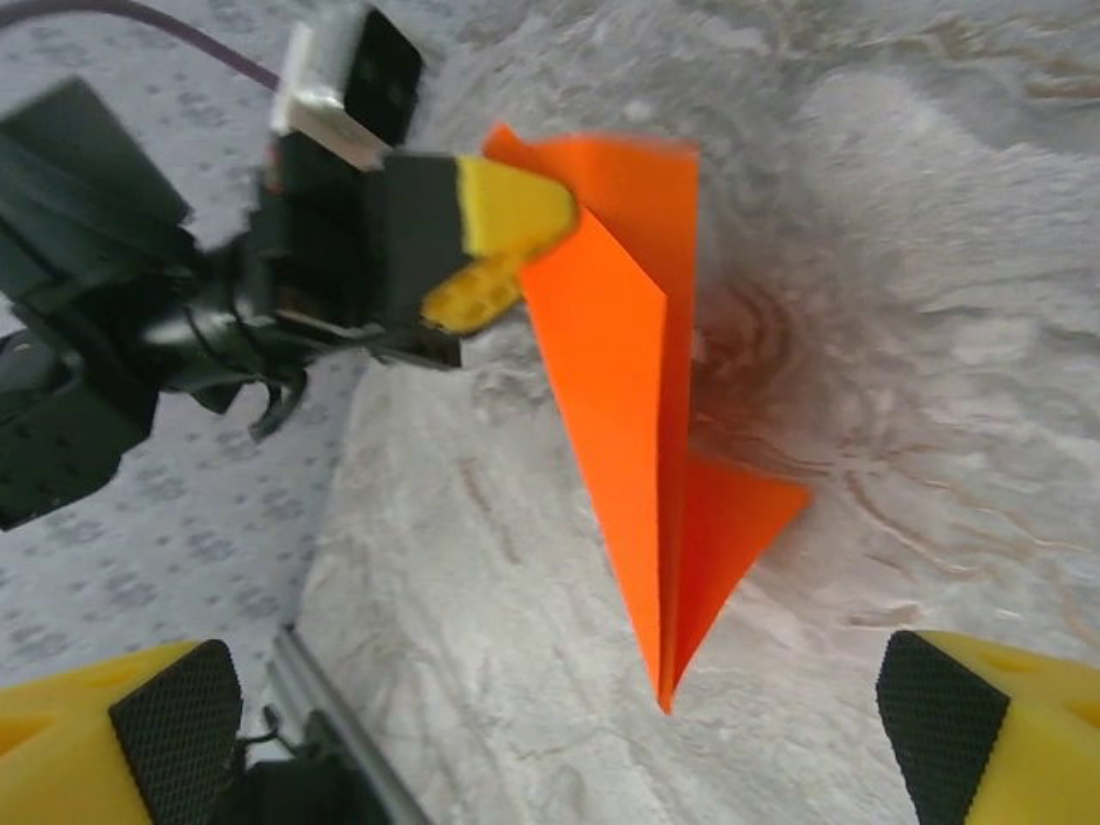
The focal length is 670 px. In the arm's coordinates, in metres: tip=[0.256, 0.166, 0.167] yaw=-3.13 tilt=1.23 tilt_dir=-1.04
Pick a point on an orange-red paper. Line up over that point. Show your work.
Orange-red paper: pixel (643, 506)
Spot straight below the gripper: (1047, 715)
Offset right in the image ≈ -0.056 m
Offset up in the image ≈ 0.059 m
Image right, in the arm's axes = (cos(yaw), sin(yaw)) = (cos(-3.13), sin(-3.13)) = (-1.000, -0.012)
Image up, in the arm's axes = (-sin(yaw), cos(yaw)) = (0.012, -1.000)
Move = offset right × image right + offset up × image up = -0.056 × (-1.000, -0.012) + 0.059 × (0.012, -1.000) = (0.057, -0.058) m
Goal = tip + move = (0.256, 0.166) + (0.057, -0.058) = (0.313, 0.108) m
Length of the move = √(0.057² + (-0.058)²) = 0.081 m
Lined up already (within 0.02 m)? 0.081 ≥ 0.02, so no
